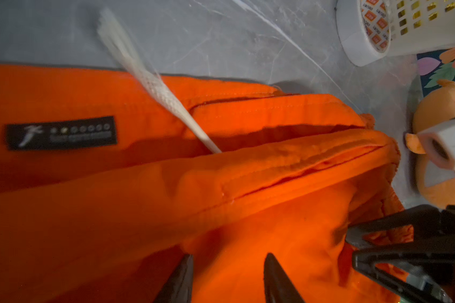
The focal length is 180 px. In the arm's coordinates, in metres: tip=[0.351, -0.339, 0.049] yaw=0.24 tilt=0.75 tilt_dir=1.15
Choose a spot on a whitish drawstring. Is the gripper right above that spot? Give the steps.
Whitish drawstring: pixel (155, 83)
Where the gripper would land: (216, 256)
Offset right in the picture ≈ -0.036 m
Offset up in the picture ≈ 0.091 m
Picture right, in the arm's axes = (cos(yaw), sin(yaw)) = (cos(0.24), sin(0.24)) = (0.971, 0.238)
Picture up, in the arm's axes = (-sin(yaw), cos(yaw)) = (-0.238, 0.971)
Move = offset right × picture right + offset up × picture up = -0.036 × (0.971, 0.238) + 0.091 × (-0.238, 0.971) = (-0.057, 0.080) m
Target = tip + move = (0.351, -0.339) + (-0.057, 0.080) = (0.294, -0.259) m
Distance to move = √((-0.057)² + 0.080²) = 0.098 m
Lined up (within 0.02 m)? 0.098 ≥ 0.02, so no
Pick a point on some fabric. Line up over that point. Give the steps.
Fabric: pixel (227, 258)
Where the gripper would land: (216, 256)
Offset right in the picture ≈ 0.008 m
Offset up in the picture ≈ -0.002 m
Picture right, in the arm's axes = (cos(yaw), sin(yaw)) = (cos(0.24), sin(0.24)) = (0.971, 0.238)
Picture up, in the arm's axes = (-sin(yaw), cos(yaw)) = (-0.238, 0.971)
Move = offset right × picture right + offset up × picture up = 0.008 × (0.971, 0.238) + (-0.002) × (-0.238, 0.971) = (0.008, 0.000) m
Target = tip + move = (0.351, -0.339) + (0.008, 0.000) = (0.359, -0.339) m
Distance to move = √(0.008² + 0.000²) = 0.008 m
Already lined up (within 0.02 m)? 0.008 < 0.02, so yes
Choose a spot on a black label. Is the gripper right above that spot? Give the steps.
Black label: pixel (61, 133)
Where the gripper would land: (216, 256)
Offset right in the picture ≈ -0.075 m
Offset up in the picture ≈ 0.064 m
Picture right, in the arm's axes = (cos(yaw), sin(yaw)) = (cos(0.24), sin(0.24)) = (0.971, 0.238)
Picture up, in the arm's axes = (-sin(yaw), cos(yaw)) = (-0.238, 0.971)
Move = offset right × picture right + offset up × picture up = -0.075 × (0.971, 0.238) + 0.064 × (-0.238, 0.971) = (-0.088, 0.044) m
Target = tip + move = (0.351, -0.339) + (-0.088, 0.044) = (0.263, -0.295) m
Distance to move = √((-0.088)² + 0.044²) = 0.098 m
Lined up (within 0.02 m)? 0.098 ≥ 0.02, so no
